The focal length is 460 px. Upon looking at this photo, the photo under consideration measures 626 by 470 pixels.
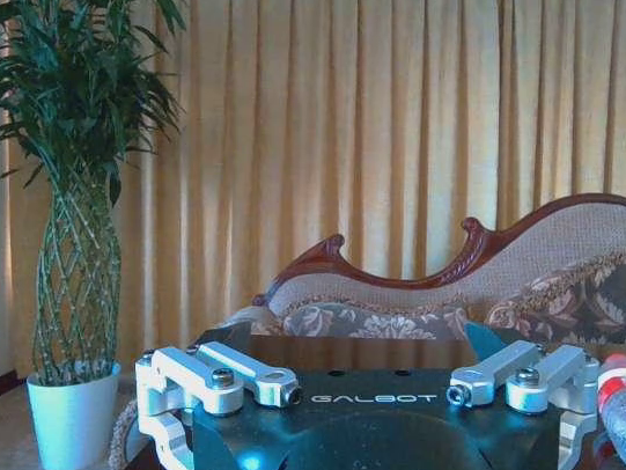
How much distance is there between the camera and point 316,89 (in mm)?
2392

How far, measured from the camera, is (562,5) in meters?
2.28

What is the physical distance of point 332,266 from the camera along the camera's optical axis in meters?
1.88

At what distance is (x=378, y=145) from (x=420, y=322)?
107.9 centimetres

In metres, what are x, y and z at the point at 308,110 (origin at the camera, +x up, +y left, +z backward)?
(0.659, 0.023, -2.402)

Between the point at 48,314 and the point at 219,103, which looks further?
the point at 219,103

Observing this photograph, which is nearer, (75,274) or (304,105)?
(75,274)

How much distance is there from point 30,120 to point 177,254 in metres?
1.00

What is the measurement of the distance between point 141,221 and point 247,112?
81.7cm

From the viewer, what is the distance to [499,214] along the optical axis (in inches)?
91.10

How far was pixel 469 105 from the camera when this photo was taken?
232.2 centimetres

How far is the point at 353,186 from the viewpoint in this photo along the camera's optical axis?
240.8 cm

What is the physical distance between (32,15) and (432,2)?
180.1 cm

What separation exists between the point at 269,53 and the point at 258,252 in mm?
1060

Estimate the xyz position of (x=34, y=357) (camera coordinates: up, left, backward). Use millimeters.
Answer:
(-478, 1091, -1843)

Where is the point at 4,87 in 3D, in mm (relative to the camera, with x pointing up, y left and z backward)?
(535, 1115, -1682)

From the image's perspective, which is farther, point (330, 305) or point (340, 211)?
point (340, 211)

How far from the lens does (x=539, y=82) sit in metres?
2.32

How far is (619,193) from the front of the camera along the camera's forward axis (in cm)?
228.1

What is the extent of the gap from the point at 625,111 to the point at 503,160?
0.69 m

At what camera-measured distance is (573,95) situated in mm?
2307
